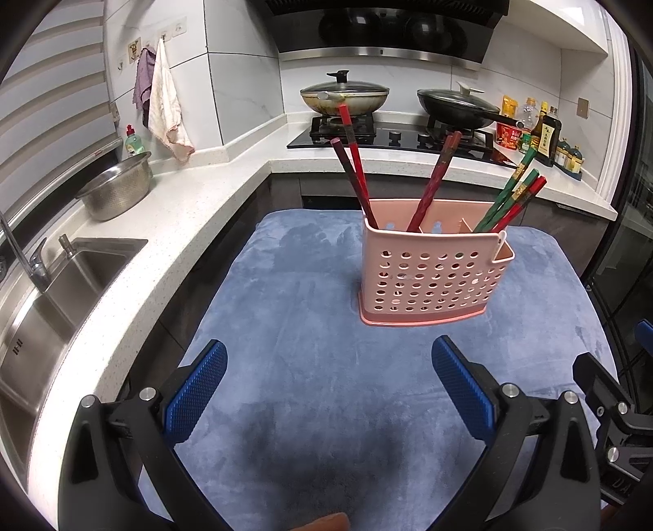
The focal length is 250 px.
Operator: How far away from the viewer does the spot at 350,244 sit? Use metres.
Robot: roughly 0.431m
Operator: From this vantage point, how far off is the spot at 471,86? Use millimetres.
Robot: roughly 789mm
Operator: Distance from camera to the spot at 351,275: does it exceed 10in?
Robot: yes
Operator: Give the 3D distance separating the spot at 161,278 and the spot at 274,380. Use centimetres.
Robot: roughly 21.8cm
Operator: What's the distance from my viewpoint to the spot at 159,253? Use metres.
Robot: roughly 0.354m
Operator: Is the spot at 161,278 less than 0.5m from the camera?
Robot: yes
